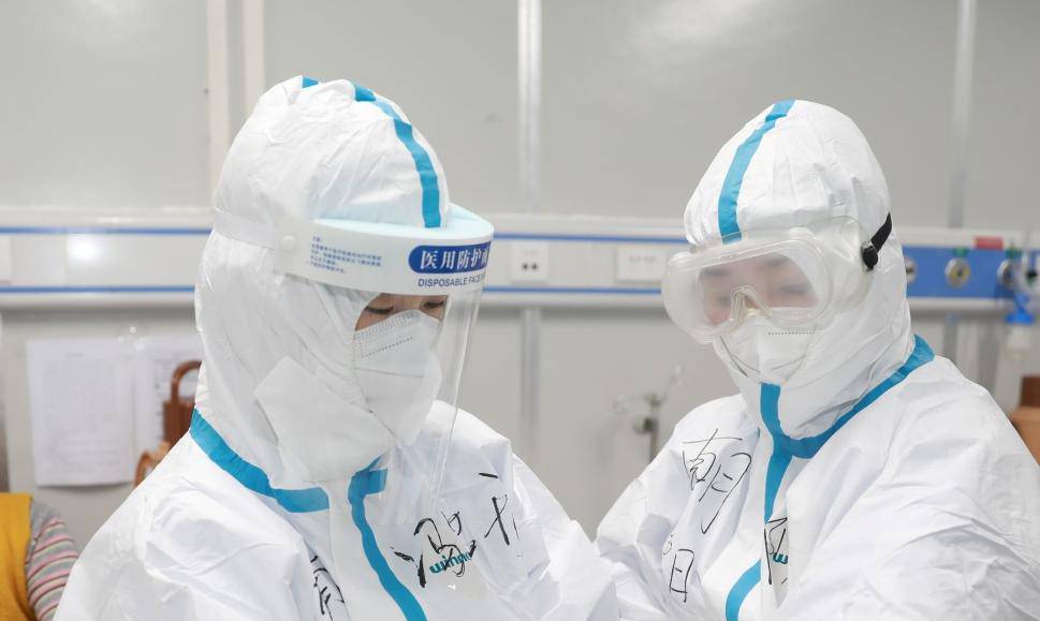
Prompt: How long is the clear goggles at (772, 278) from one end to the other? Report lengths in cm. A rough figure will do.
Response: 18 centimeters

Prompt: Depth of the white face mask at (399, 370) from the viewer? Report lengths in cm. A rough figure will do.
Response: 91 centimeters

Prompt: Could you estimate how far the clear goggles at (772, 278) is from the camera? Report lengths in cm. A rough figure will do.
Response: 102 centimeters

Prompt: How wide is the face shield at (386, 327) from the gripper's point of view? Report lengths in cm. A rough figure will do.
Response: 21 centimeters

